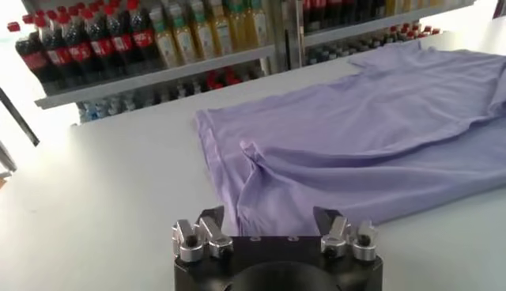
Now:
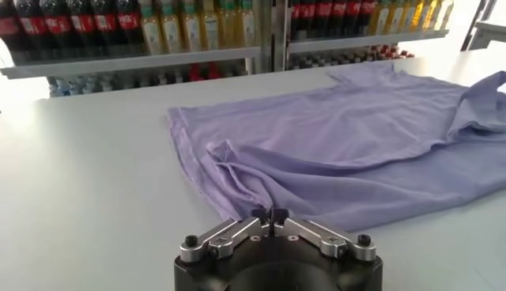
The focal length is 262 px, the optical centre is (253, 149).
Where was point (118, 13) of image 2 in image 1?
[133, 32]
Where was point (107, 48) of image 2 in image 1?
[126, 68]
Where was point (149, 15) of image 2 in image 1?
[162, 29]
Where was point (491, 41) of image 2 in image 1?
out of view
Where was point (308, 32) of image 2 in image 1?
[322, 22]
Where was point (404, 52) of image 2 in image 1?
[427, 28]
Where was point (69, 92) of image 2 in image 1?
[97, 114]
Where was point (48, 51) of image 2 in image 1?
[74, 78]
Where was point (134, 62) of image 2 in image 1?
[152, 77]
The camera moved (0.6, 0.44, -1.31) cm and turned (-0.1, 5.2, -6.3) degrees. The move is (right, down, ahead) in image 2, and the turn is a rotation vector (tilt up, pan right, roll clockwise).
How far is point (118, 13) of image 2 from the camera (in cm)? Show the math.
Same point in image 1: (133, 32)
Lens distortion: small
Without the rotation = (133, 32) rotated by (0.1, -5.2, 6.3) degrees = (117, 12)
Shift in x = 117 - 118 = -1 px, too small to triangulate
Estimated depth ≈ 87.1 cm
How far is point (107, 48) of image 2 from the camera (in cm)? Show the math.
Same point in image 1: (126, 68)
Lens distortion: small
Without the rotation = (126, 68) rotated by (0.1, -5.2, 6.3) degrees = (106, 48)
Shift in x = 106 - 107 = -1 px, too small to triangulate
Estimated depth ≈ 91.8 cm
